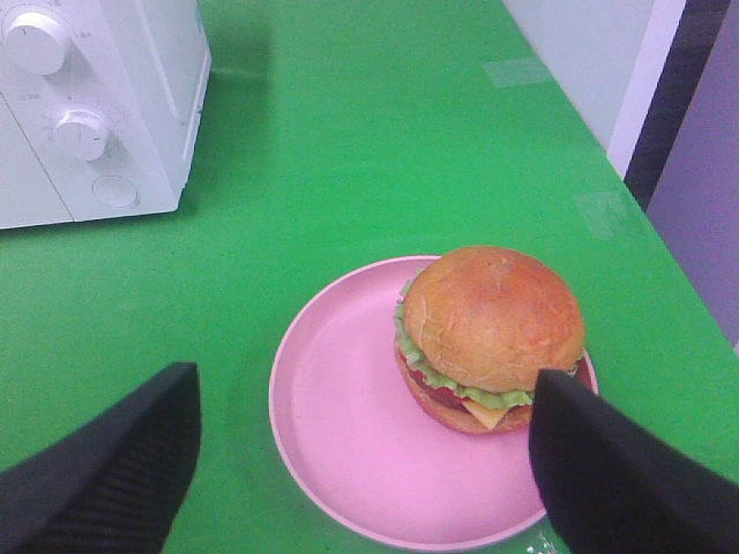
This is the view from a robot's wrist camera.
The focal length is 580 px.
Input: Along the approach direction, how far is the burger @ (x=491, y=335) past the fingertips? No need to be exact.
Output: About 17 cm
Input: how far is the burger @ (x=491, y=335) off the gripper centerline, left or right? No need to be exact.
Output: Right 7 cm
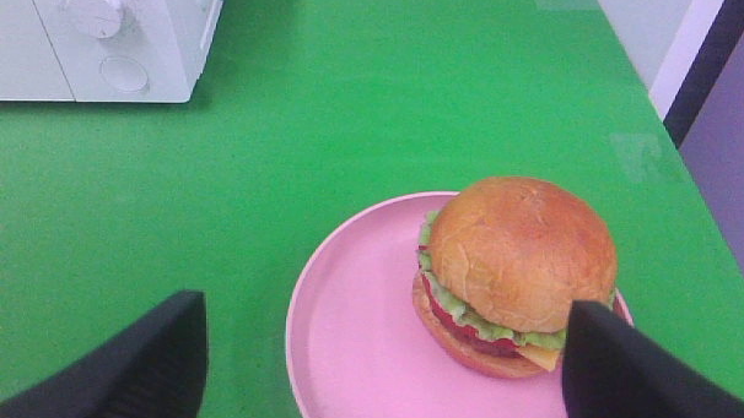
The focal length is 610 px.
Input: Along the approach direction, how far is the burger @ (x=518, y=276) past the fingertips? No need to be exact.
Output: About 18 cm
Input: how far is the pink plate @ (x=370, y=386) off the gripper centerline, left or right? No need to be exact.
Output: Left 1 cm
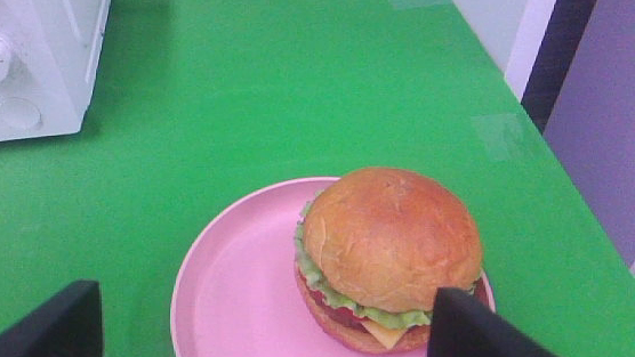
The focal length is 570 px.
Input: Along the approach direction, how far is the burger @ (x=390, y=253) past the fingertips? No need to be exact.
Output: About 17 cm
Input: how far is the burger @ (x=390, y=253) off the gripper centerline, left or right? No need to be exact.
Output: Right 7 cm
